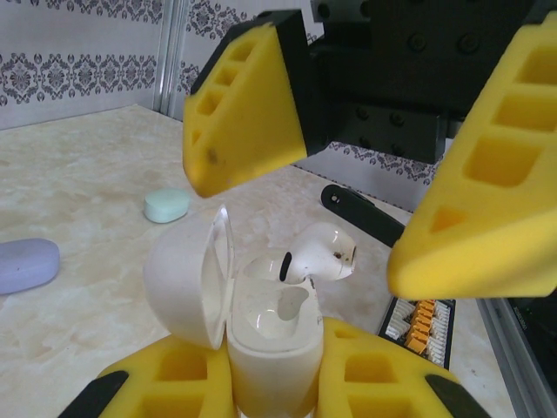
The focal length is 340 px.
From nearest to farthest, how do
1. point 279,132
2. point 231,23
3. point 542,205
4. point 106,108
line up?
point 542,205
point 279,132
point 106,108
point 231,23

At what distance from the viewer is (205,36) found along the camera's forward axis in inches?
29.54

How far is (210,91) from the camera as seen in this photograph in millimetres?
127

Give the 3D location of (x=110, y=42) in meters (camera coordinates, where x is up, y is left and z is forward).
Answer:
(0.306, 0.303, 0.620)

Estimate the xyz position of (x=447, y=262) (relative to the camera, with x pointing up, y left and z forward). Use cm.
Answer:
(-1.0, -3.2, 6.4)

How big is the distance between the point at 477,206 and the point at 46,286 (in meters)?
0.330

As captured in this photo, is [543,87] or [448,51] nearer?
[543,87]

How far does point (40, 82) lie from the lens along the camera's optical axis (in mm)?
523

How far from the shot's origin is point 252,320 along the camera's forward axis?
0.072m

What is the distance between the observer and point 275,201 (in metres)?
0.543

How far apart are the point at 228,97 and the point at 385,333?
0.291 meters

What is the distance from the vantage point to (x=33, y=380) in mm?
224

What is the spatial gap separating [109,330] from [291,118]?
9.09 inches

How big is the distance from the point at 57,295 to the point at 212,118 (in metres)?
0.253

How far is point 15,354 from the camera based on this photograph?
0.769 ft

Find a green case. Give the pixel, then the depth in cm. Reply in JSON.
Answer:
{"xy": [166, 206], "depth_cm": 40.3}

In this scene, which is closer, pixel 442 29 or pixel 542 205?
pixel 542 205

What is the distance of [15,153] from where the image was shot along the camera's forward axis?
44.7cm

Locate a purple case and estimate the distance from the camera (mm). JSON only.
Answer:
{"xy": [27, 264], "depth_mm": 271}
